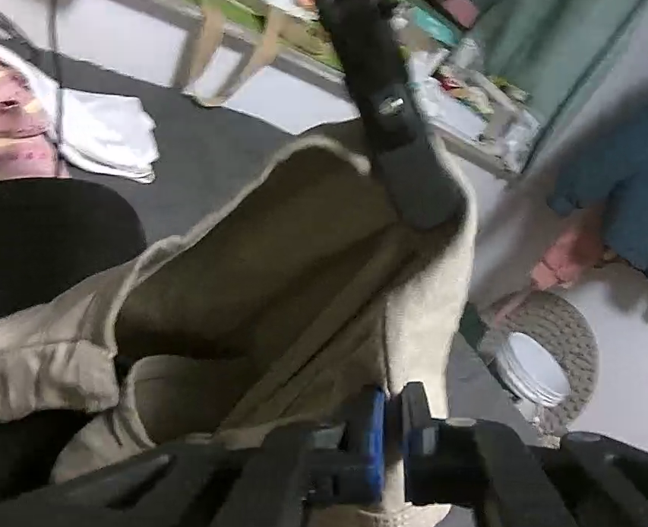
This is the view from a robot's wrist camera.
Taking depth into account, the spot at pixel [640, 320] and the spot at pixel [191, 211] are 152 cm apart.
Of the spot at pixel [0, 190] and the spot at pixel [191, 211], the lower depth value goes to the spot at pixel [0, 190].
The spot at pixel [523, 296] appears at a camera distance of 171 cm.
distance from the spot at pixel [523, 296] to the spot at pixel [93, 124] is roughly 143 cm
